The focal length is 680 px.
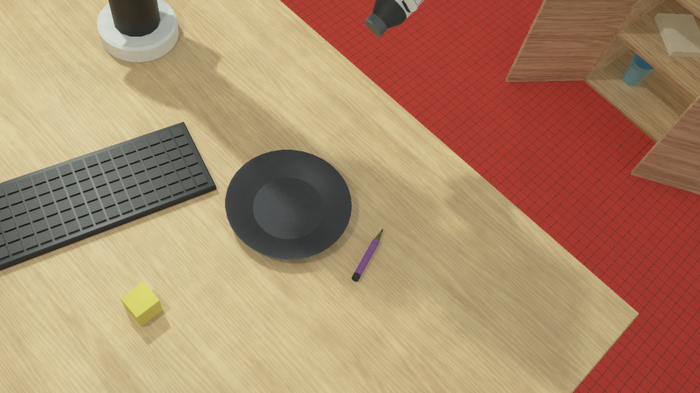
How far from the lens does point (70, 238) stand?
0.948 metres

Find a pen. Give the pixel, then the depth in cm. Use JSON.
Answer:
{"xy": [366, 257], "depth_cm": 99.0}

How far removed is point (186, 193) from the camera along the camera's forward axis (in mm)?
1005

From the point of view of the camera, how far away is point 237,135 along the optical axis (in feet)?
3.556

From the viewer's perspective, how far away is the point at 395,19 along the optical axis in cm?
89.2

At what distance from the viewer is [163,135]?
3.437 ft

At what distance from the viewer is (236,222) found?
987 mm

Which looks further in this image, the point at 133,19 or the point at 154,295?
the point at 133,19

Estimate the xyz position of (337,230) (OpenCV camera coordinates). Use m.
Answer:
(-0.019, 0.050, 1.000)

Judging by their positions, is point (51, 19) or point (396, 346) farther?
point (51, 19)

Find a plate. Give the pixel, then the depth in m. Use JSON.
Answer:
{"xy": [288, 204], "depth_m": 1.027}

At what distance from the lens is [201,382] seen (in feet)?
2.901

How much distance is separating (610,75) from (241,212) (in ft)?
5.804

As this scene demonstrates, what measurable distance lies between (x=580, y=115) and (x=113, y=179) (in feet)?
5.550

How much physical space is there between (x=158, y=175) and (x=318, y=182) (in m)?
0.238

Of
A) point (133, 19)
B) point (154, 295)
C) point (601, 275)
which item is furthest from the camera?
point (601, 275)

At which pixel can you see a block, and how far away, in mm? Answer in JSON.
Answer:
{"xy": [141, 303], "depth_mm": 891}

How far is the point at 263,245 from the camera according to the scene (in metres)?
0.977

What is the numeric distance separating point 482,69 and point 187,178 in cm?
151.8

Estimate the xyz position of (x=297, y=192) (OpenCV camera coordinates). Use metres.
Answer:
(-0.081, -0.007, 1.040)
